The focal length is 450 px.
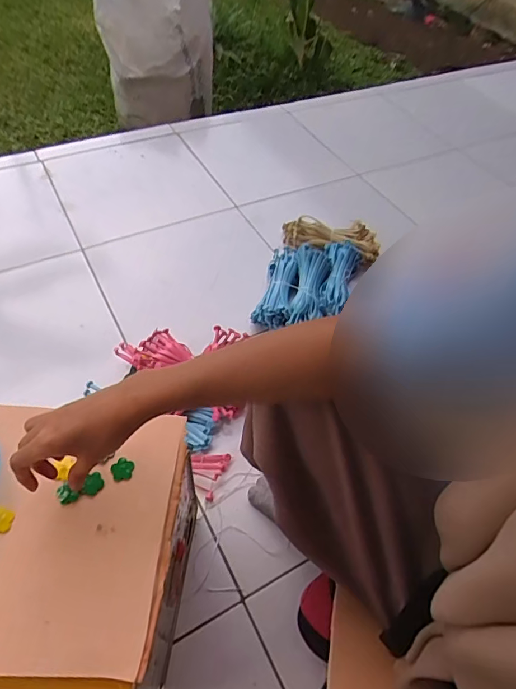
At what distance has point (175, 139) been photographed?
124.7cm

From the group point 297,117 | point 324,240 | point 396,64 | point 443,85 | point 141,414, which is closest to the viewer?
point 141,414

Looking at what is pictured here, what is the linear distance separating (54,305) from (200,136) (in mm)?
689

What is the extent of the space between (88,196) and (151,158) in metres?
0.200

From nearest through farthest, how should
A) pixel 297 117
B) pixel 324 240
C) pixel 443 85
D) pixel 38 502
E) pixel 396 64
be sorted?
pixel 38 502, pixel 324 240, pixel 297 117, pixel 443 85, pixel 396 64

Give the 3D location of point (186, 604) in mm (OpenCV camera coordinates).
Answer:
(-96, 350, 604)

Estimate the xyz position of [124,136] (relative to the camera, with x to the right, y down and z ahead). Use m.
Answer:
(-0.374, -0.581, 1.256)

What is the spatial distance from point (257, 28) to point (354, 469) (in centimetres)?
256.9

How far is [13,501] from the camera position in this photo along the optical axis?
436 millimetres

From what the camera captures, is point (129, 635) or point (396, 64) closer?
point (129, 635)

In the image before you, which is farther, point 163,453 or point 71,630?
point 163,453

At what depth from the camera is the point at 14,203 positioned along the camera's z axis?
1097 mm

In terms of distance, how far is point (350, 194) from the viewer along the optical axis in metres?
1.221

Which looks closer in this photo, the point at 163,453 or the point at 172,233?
the point at 163,453

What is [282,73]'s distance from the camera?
1894 millimetres

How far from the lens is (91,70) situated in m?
2.029

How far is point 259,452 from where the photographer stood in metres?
0.397

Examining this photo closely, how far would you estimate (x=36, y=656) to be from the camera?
0.366m

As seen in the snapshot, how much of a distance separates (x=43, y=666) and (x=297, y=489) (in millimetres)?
252

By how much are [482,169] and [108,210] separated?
1018 mm

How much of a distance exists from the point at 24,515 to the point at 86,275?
0.701 m

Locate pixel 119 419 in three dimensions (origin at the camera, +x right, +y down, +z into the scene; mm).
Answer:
(-114, 62, 368)

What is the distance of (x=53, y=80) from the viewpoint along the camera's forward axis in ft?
6.269
